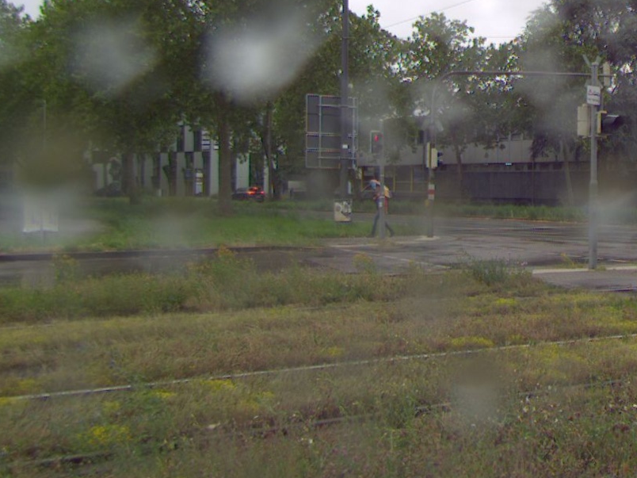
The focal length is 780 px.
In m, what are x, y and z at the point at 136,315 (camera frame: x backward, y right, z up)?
(-8.85, -1.82, -0.75)

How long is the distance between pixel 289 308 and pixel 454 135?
179 ft

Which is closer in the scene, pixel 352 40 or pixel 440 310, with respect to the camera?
pixel 440 310

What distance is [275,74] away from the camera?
38066mm

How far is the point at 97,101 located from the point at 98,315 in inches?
1069

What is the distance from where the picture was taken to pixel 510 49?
47642 millimetres

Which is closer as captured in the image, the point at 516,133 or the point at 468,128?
the point at 468,128

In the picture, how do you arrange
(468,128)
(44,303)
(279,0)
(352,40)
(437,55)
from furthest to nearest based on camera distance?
(468,128)
(437,55)
(352,40)
(279,0)
(44,303)

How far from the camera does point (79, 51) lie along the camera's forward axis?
1368 inches

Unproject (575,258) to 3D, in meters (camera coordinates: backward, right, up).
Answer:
(-14.35, 4.87, -0.39)

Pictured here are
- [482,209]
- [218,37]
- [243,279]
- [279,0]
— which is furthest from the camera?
[482,209]

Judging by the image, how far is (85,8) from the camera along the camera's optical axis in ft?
130

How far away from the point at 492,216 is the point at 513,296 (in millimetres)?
32990

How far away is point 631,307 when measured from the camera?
8290mm

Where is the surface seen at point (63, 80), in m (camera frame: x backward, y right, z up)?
(-41.65, -12.10, 7.58)

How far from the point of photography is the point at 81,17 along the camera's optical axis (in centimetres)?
3424

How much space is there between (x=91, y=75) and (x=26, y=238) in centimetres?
1994

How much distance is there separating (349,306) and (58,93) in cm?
3513

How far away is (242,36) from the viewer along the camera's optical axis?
105ft

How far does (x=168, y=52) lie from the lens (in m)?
40.9

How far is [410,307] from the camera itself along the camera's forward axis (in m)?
8.92

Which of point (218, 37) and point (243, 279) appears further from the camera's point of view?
point (218, 37)

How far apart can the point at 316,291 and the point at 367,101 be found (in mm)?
55026
